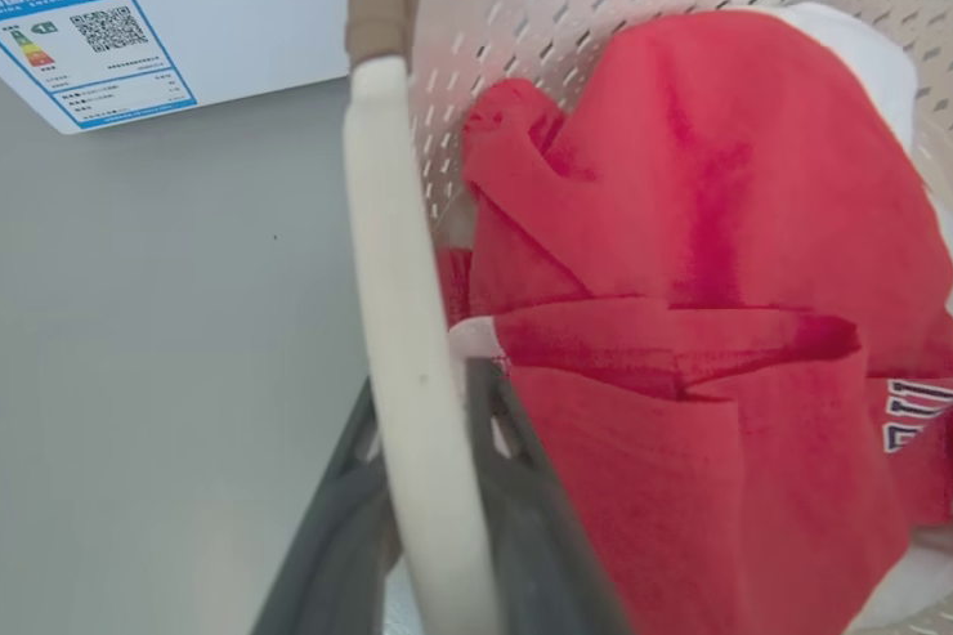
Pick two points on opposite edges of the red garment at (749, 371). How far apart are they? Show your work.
Physical span ≈ 16.5 cm
Edge pixels: (596, 70), (865, 599)
Span in the image = √((865 - 596)² + (599 - 70)²) = 593 px
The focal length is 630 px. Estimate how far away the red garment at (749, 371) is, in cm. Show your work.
Distance = focal length × physical span / span in the image = 630 × 16.5 / 593 = 17.5 cm
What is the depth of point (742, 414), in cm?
15.4
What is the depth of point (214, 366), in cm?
34.9
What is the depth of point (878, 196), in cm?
18.2
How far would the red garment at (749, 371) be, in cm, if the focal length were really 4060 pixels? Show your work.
Distance = focal length × physical span / span in the image = 4060 × 16.5 / 593 = 113.0 cm
